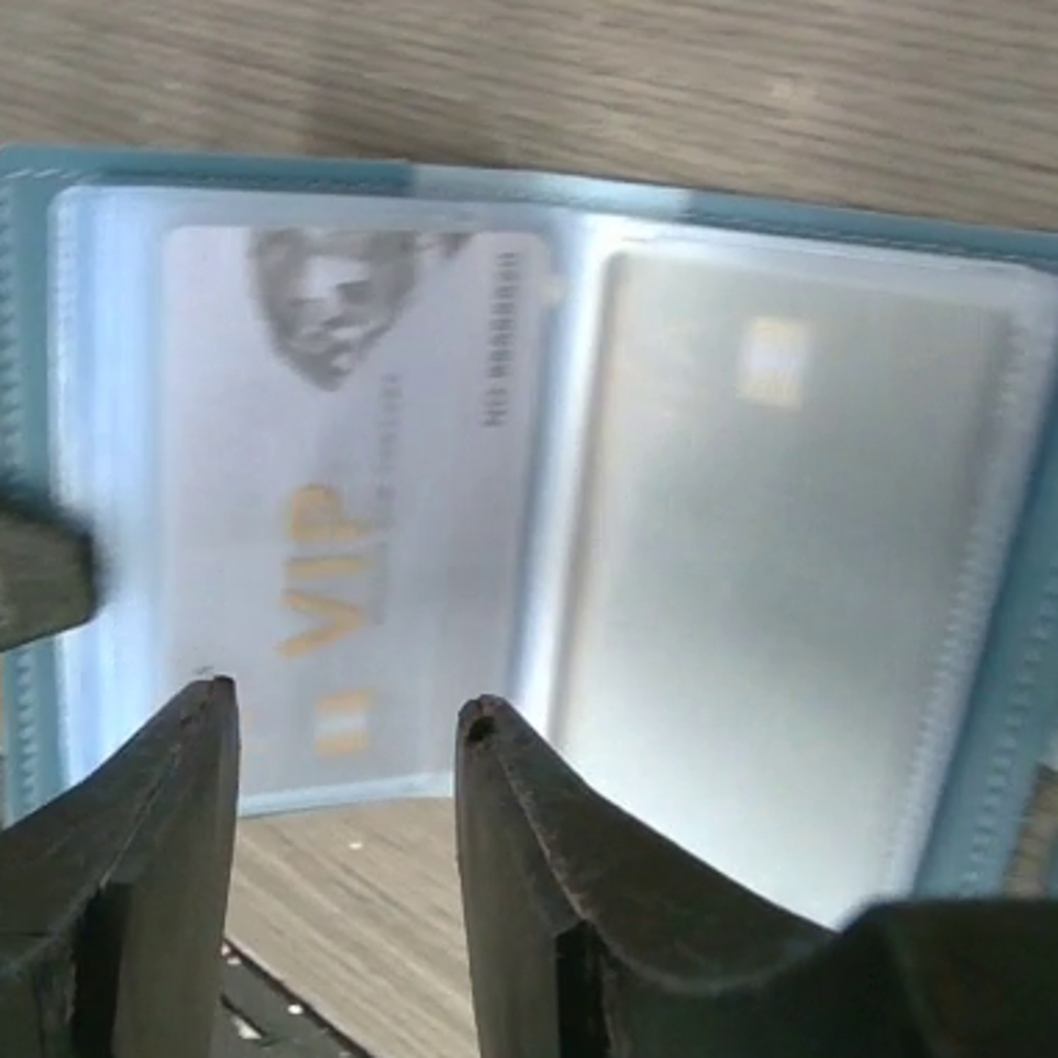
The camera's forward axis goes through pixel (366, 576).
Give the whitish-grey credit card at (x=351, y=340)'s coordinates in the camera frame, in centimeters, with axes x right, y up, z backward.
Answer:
(-0.2, 3.2, -16.4)
